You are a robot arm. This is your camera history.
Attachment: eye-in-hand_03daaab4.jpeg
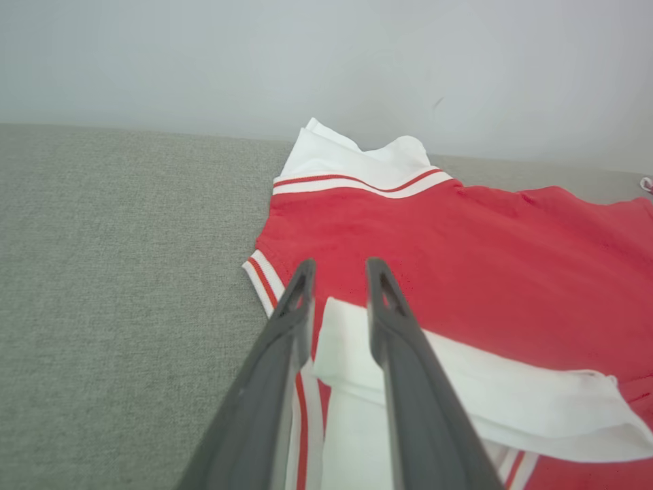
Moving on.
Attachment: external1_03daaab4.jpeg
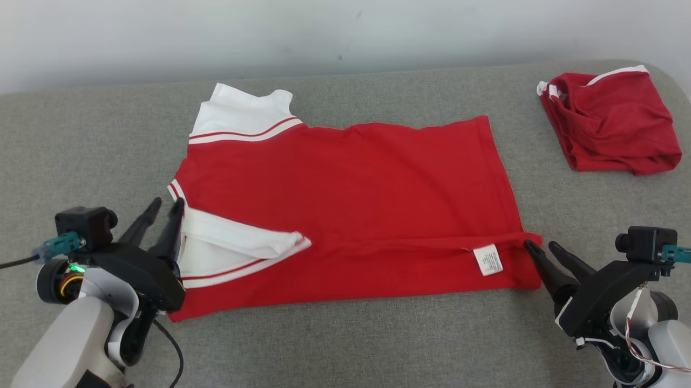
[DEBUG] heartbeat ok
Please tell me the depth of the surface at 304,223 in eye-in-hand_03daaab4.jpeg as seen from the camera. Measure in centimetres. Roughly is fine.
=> The surface at 304,223 in eye-in-hand_03daaab4.jpeg has a depth from the camera of 24 cm.
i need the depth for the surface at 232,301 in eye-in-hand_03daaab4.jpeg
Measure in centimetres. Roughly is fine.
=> Along the camera's viewing axis, the surface at 232,301 in eye-in-hand_03daaab4.jpeg is 19 cm out.
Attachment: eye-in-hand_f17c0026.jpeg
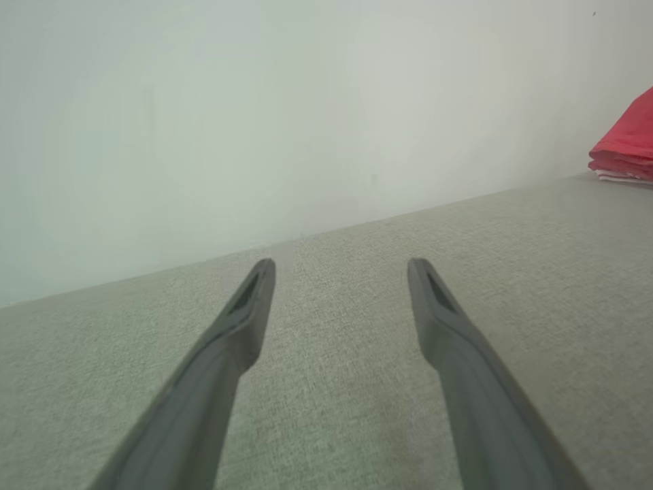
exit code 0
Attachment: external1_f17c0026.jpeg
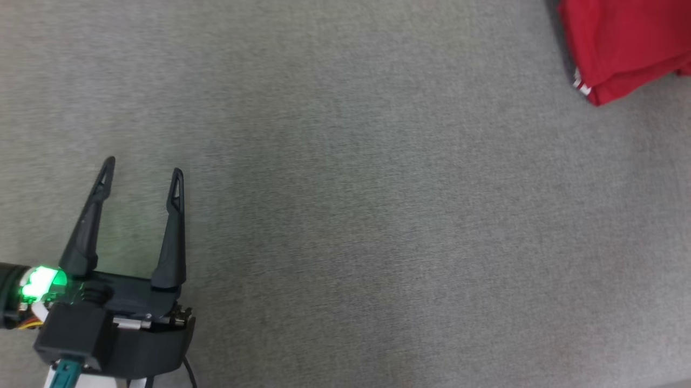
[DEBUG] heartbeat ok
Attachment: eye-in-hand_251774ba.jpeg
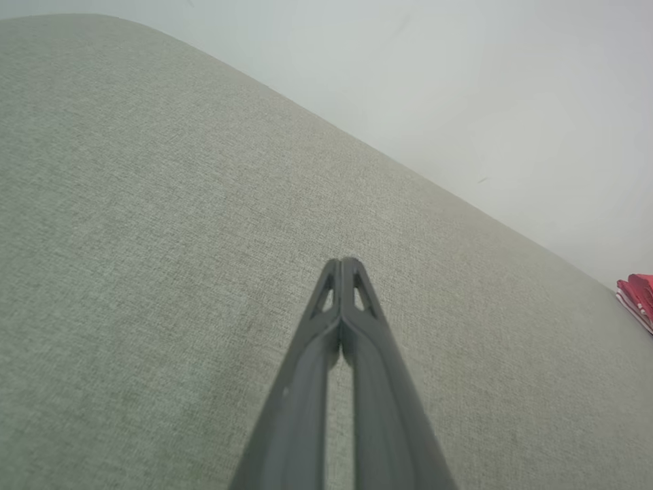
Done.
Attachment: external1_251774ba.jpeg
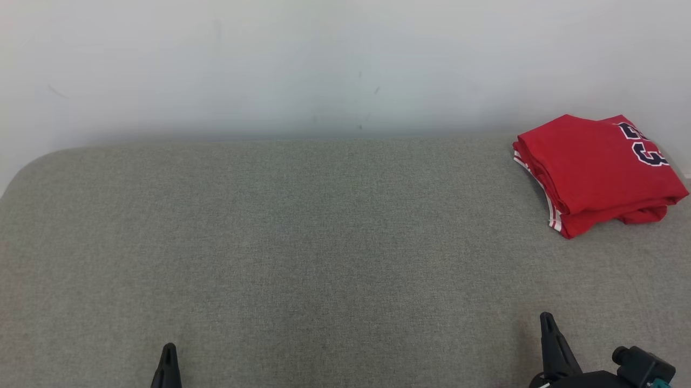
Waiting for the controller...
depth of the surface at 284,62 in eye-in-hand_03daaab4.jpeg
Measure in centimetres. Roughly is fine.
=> The picture puts the surface at 284,62 in eye-in-hand_03daaab4.jpeg at a depth of 40 cm.
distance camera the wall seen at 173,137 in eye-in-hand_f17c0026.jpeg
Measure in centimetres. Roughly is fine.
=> The range from the camera to the wall seen at 173,137 in eye-in-hand_f17c0026.jpeg is 40 cm.
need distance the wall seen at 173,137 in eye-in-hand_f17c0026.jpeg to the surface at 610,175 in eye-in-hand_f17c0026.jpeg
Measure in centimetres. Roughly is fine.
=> The distance from the wall seen at 173,137 in eye-in-hand_f17c0026.jpeg to the surface at 610,175 in eye-in-hand_f17c0026.jpeg is 54 cm.
